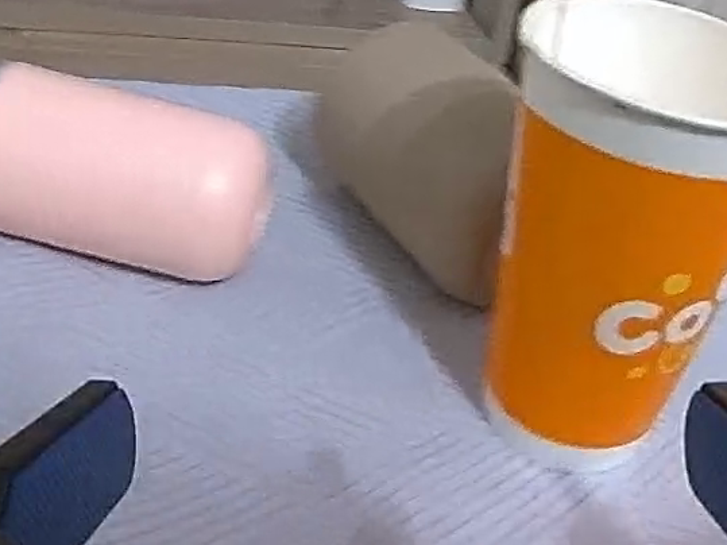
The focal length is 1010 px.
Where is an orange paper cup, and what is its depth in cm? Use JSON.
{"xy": [637, 232], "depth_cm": 25.9}
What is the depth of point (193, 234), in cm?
34.1
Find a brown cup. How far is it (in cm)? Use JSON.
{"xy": [420, 151], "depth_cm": 36.4}
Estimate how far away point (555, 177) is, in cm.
26.6
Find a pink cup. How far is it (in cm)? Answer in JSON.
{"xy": [105, 171], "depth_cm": 33.4}
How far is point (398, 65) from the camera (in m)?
0.392
